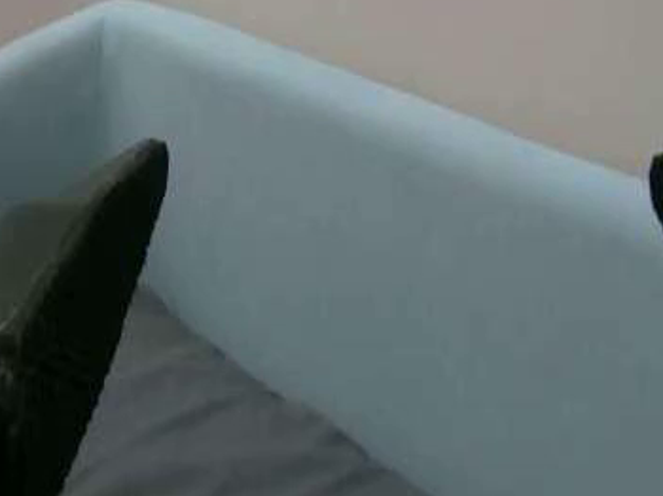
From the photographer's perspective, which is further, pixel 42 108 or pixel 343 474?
pixel 42 108

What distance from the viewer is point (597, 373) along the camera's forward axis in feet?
2.331

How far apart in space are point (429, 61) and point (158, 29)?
0.498m

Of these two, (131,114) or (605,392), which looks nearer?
(605,392)

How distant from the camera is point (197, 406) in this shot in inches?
34.18

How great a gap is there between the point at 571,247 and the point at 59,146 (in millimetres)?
919

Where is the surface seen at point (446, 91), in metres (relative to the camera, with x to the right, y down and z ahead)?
(0.173, -0.178, 0.914)

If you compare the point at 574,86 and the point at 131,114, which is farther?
the point at 131,114

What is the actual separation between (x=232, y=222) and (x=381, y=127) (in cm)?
30.9

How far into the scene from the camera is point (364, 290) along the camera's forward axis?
87.9 centimetres

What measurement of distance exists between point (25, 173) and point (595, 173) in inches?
38.01

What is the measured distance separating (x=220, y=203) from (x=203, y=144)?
0.264ft

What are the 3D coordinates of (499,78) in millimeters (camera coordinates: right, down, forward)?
(242, -184, 867)

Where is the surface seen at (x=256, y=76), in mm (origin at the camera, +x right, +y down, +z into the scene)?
(-117, -201, 951)

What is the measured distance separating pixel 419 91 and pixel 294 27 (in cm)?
24.9

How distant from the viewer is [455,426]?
827mm

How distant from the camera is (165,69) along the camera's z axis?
42.12 inches

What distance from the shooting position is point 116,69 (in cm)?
115.4

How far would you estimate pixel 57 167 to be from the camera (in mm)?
1158

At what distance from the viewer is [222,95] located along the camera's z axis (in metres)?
0.990

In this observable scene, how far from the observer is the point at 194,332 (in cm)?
105.6
